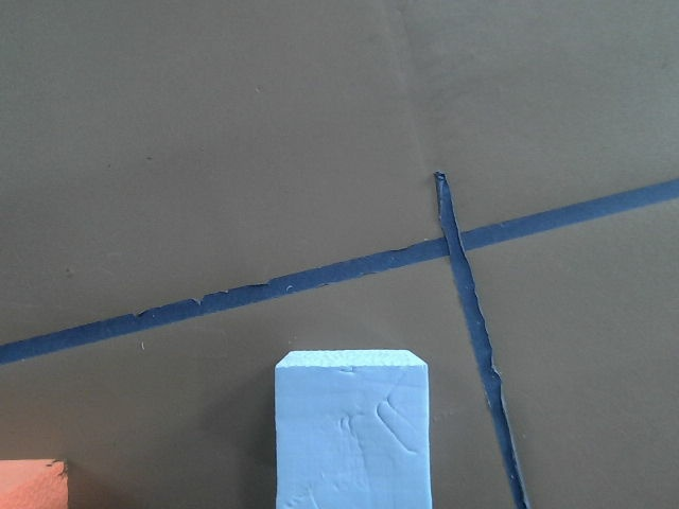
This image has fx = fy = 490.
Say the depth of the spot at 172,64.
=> 25.8 centimeters
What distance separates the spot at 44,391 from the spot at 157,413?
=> 5.8 centimeters
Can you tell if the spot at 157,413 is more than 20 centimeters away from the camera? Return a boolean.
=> true
